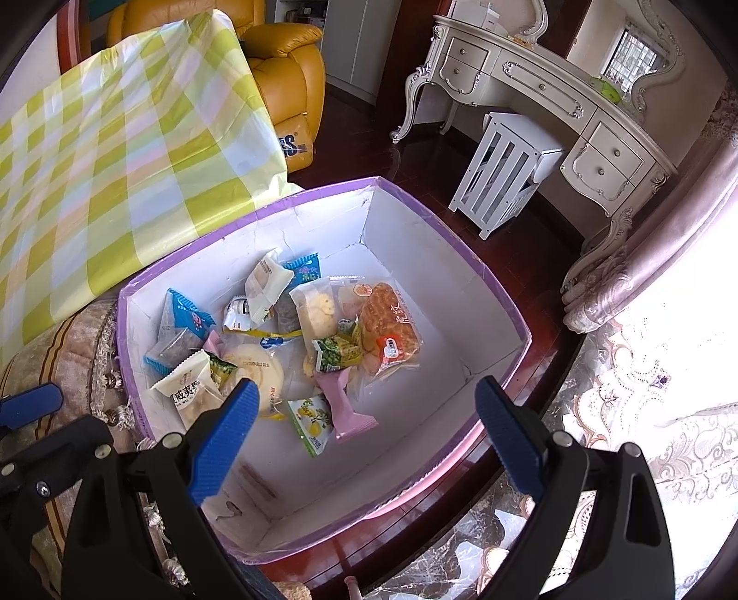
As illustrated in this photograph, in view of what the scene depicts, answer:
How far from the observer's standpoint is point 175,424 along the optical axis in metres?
0.191

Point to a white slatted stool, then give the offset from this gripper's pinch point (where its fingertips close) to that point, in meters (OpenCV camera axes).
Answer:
(502,171), offset (0.498, -0.527, 0.753)

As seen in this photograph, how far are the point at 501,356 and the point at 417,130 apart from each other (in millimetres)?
1634

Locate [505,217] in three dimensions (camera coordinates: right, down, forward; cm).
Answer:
(59.9, -37.6, 109.3)

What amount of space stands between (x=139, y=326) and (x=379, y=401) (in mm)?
257

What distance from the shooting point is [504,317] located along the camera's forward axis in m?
0.255

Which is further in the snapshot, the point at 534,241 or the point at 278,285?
the point at 534,241

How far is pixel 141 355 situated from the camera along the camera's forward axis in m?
0.189

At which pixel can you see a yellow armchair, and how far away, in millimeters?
(286, 69), 746 millimeters

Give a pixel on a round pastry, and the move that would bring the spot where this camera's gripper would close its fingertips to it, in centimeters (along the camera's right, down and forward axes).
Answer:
(258, 369), offset (-10.1, 2.4, 11.4)

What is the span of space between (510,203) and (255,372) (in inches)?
41.37

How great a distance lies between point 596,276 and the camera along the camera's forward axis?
0.831 meters

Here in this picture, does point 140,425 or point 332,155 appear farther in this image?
point 332,155

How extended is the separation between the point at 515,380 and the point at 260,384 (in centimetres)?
89.8

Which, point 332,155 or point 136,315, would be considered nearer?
point 136,315

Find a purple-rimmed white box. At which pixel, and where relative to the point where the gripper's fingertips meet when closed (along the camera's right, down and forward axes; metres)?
(442,259), offset (0.080, -0.085, 0.168)

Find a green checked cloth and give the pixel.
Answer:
(116, 152)

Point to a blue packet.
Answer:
[184,323]

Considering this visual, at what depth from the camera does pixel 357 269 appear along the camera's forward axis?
0.371 meters

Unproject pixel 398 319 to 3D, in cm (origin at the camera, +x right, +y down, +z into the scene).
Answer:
(3.1, 1.6, 28.8)

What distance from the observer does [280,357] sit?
274 millimetres

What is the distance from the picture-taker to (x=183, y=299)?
243 mm

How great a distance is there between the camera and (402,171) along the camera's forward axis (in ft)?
4.221
